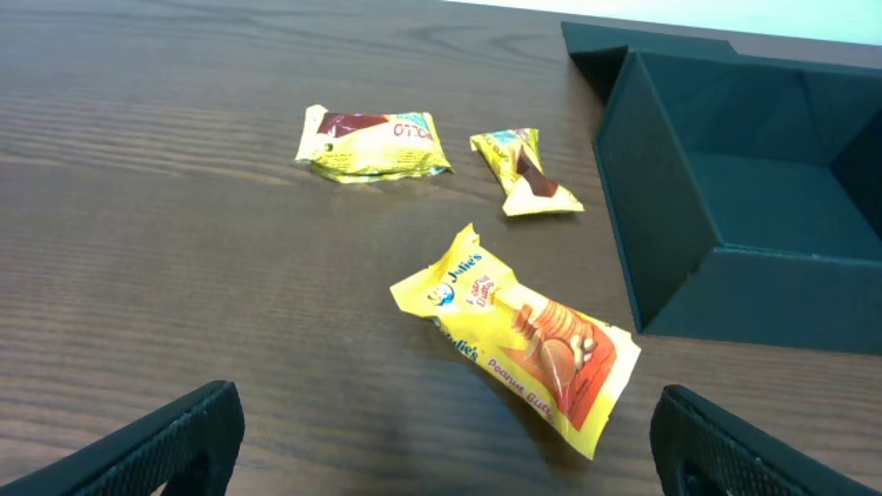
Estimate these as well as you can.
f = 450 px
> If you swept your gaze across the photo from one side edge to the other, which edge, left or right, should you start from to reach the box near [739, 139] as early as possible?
right
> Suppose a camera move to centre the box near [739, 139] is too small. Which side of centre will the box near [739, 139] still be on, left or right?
right
